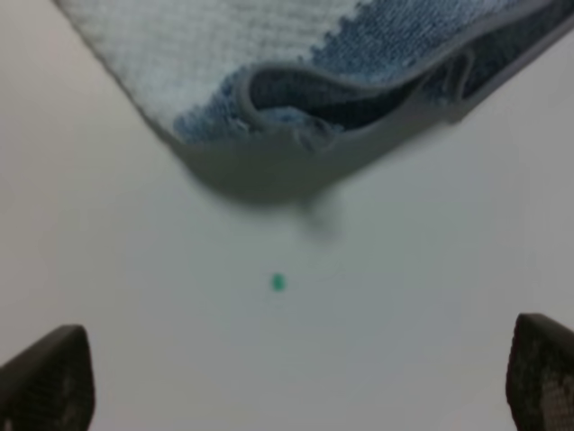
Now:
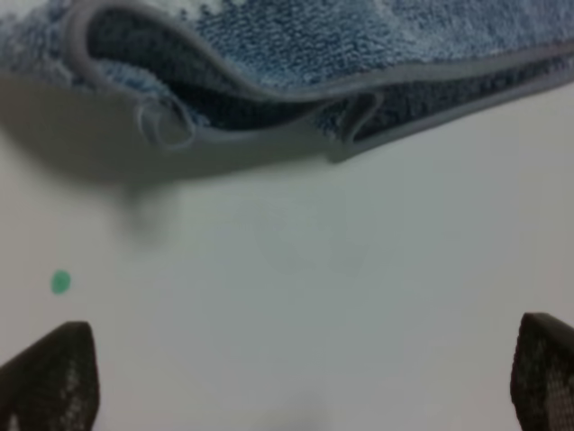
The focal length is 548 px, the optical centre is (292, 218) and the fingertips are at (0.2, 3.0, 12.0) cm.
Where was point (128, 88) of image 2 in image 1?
[283, 122]
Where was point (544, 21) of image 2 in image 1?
out of view
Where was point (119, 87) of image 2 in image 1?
[277, 123]
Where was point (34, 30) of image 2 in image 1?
[217, 106]
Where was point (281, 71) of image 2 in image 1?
[383, 68]
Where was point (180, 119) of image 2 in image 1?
[322, 131]
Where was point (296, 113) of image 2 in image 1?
[405, 93]
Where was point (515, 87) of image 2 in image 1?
out of view
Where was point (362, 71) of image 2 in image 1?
[446, 40]
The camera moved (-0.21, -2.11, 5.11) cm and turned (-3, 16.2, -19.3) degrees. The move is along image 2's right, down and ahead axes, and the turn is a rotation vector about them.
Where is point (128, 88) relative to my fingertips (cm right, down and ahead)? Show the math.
Match in image 1: (283, 122)
Lens distortion: small
Corrected for the turn = (283, 122) rotated by (3, -16.2, 19.3) degrees = (165, 64)
Parallax in x = 165 - 128 = 37 px
Pixels from centre = 165 - 292 = -127 px
Depth = (focal length · move right - pixels from centre · move ahead) / parallax = (548 · (-0.21) - (-127) · 5.11) / 37 = (-115.08 - (-648.97)) / 37 = 533.89 / 37 = 14.4 cm
Right of the camera = (x - centre x) · depth / focal length = (128 - 292) · 14.4 / 548 = -4.3 cm
Down from the camera = (y - centre y) · depth / focal length = (88 - 218) · 14.4 / 548 = -3.4 cm
From the fingertips = (right, down, depth) - fingertips = (-4.3, -3.4, 14.4) - (0.2, 3.0, 12.0) = (-4.5, -6.4, 2.4) cm
Between the fingers? no
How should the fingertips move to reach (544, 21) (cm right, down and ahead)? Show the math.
Match in image 1: out of view, so can't triangulate
Depth ≈ 22.7 cm
Right of the camera ≈ 10.3 cm
Down from the camera ≈ -8.1 cm
From the fingertips = (right, down, depth) - fingertips = (10.3, -8.1, 22.7) - (0.2, 3.0, 12.0) = (10.1, -11.1, 10.7) cm
Between the fingers? no
